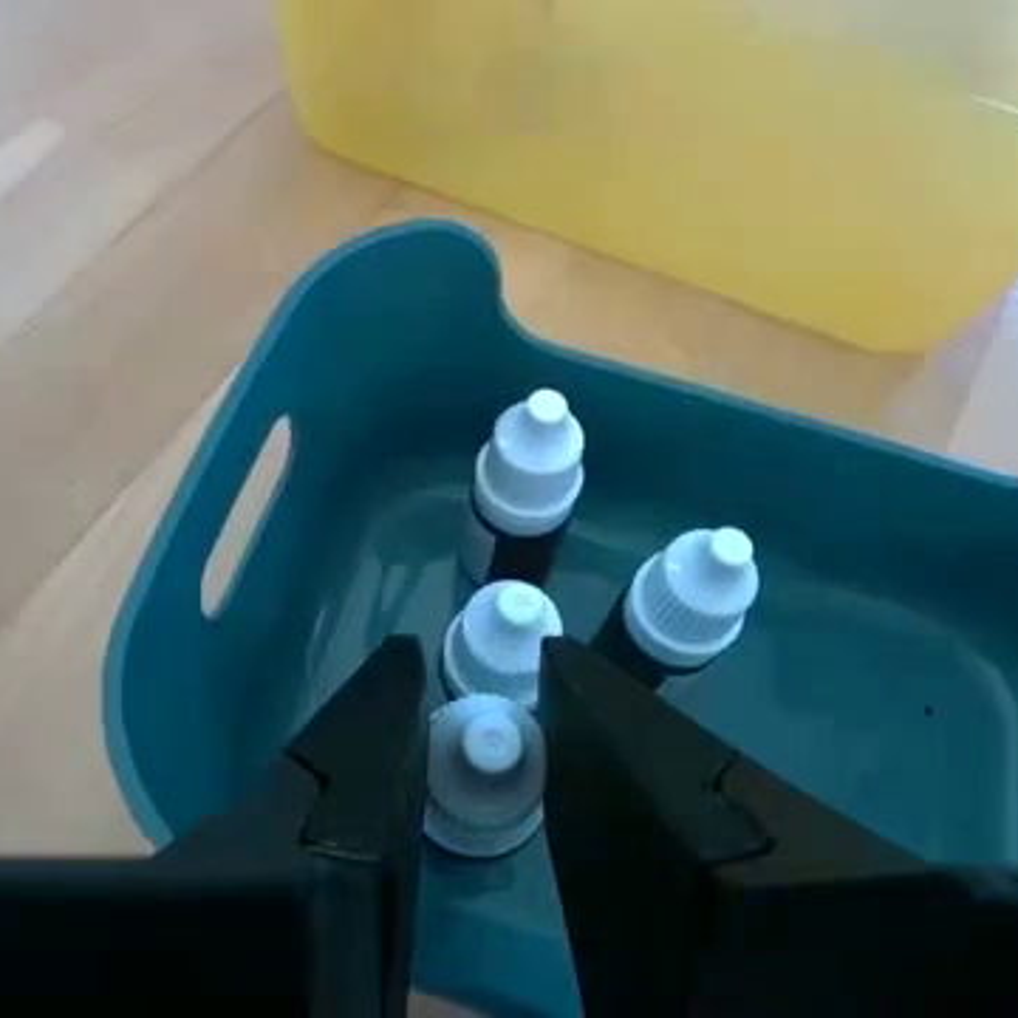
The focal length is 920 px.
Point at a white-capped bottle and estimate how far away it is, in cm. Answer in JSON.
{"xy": [530, 462], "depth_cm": 14.1}
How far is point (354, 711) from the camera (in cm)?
8.3
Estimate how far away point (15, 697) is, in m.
0.166
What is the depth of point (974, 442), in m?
0.198
